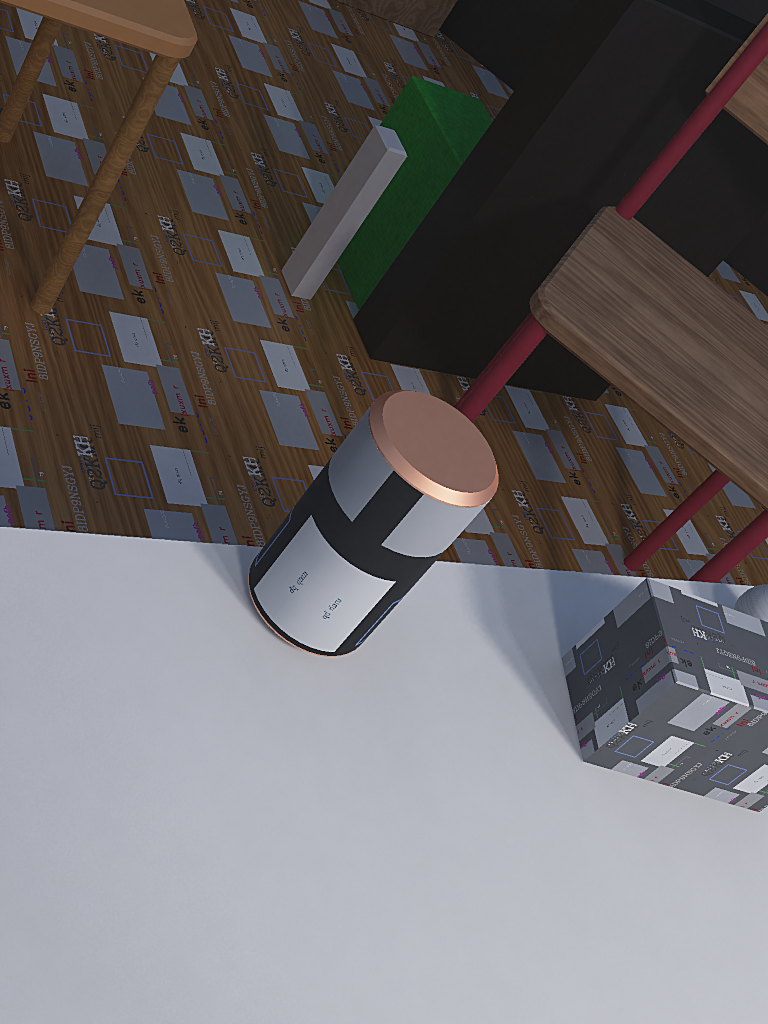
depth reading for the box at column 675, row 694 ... 65.6 cm
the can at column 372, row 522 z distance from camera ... 58.0 cm
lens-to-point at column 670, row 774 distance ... 70.8 cm
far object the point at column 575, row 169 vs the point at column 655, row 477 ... the point at column 655, row 477
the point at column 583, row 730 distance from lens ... 70.1 cm
